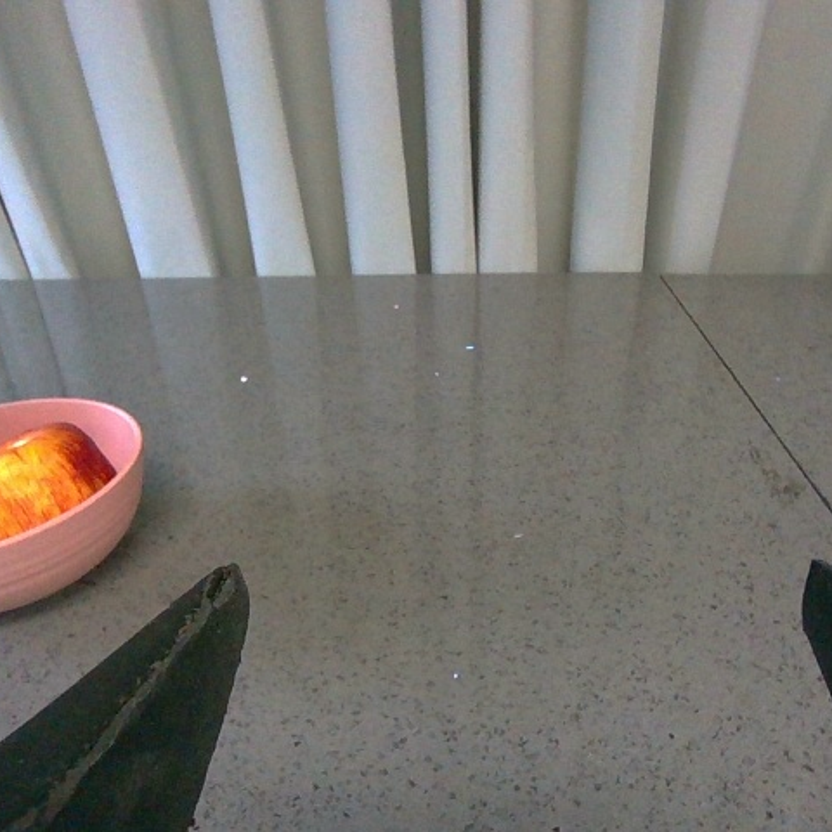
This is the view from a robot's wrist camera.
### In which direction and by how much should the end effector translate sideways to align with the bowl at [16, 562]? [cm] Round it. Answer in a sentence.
For the fingers to line up with the bowl at [16, 562], the hand should shift 17 cm to the left.

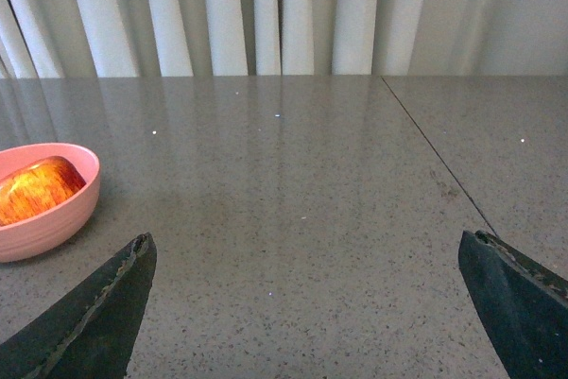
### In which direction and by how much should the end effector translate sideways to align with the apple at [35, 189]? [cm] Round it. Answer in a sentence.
For the fingers to line up with the apple at [35, 189], the hand should shift 19 cm to the left.

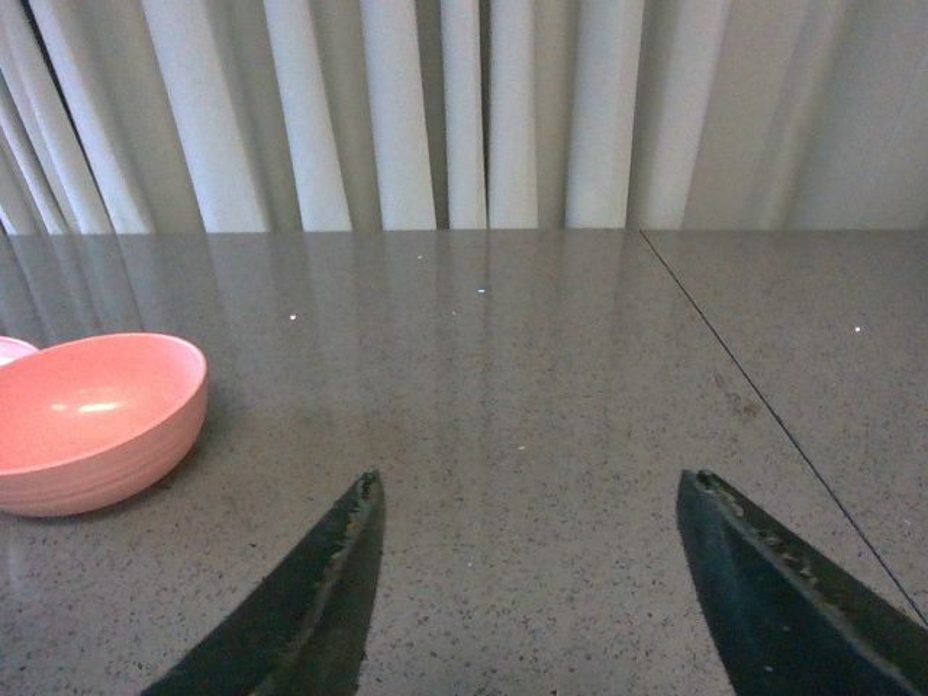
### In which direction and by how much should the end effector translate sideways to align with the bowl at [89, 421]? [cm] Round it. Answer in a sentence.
For the fingers to line up with the bowl at [89, 421], the hand should shift 24 cm to the left.

